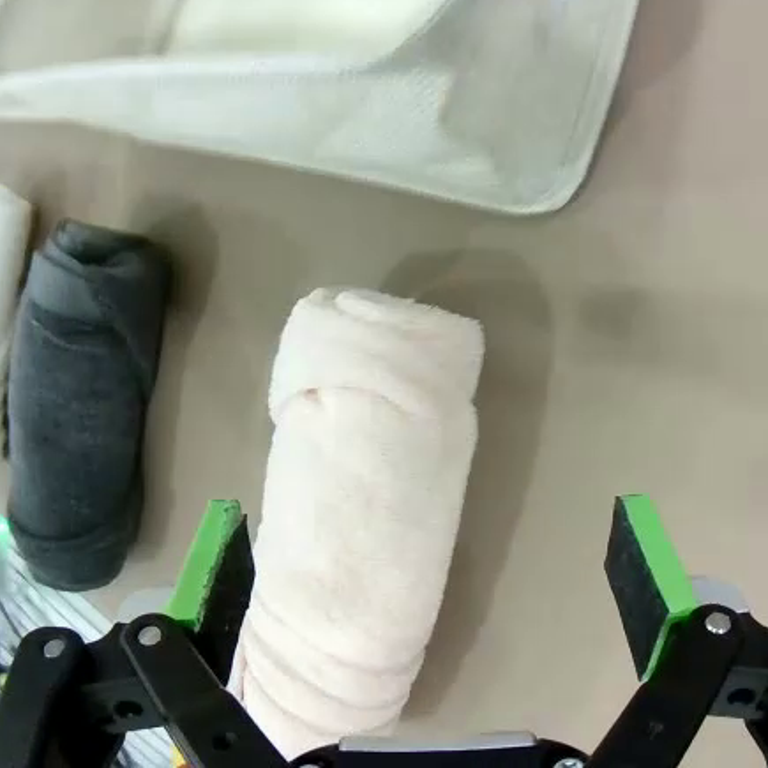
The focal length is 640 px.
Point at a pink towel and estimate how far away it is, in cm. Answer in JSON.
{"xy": [368, 484], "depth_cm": 20.7}
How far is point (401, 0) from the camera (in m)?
0.27
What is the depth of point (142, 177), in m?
0.35
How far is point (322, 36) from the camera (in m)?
0.29
